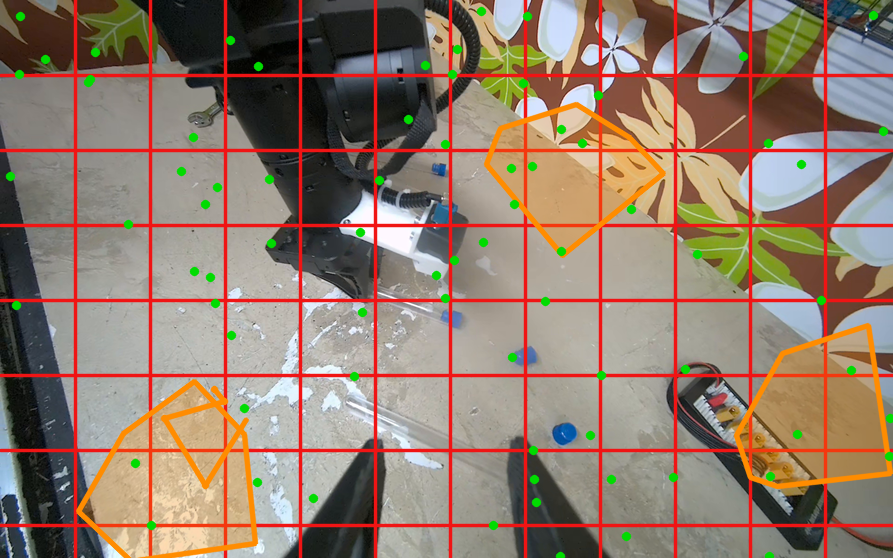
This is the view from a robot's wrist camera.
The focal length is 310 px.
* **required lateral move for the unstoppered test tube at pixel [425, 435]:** Left
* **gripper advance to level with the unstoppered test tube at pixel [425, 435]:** 12.2 cm
